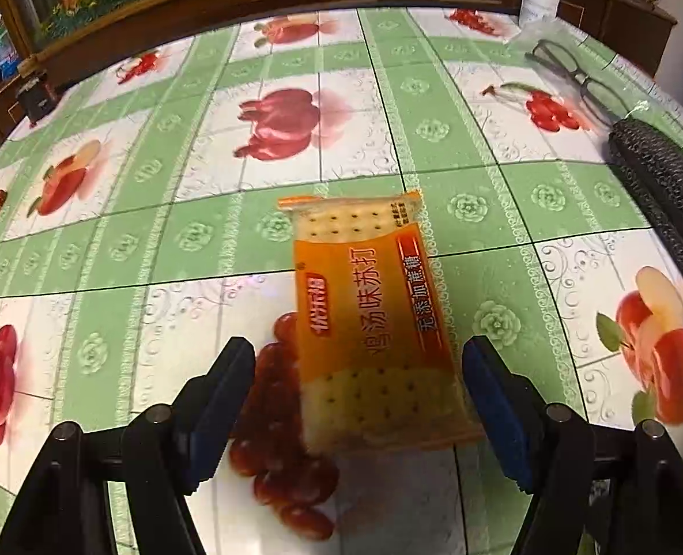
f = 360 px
Tell which is farther away: the point at (228, 535) or the point at (221, 88).
The point at (221, 88)

Range to the point at (224, 331)? (in inches) Roughly is fine.
Roughly 6 inches

Tell me the distance between the camera and the point at (114, 96). (in inches) Roughly is fine.
Roughly 12 inches

The point at (641, 415) or the point at (491, 30): which one is nearer the camera?
The point at (641, 415)

the depth at the point at (363, 312)? (in inches) Roughly is fine.
Roughly 5 inches

dist the point at (221, 88) to the point at (641, 415)? (in inches) Roughly is fine.
Roughly 15 inches

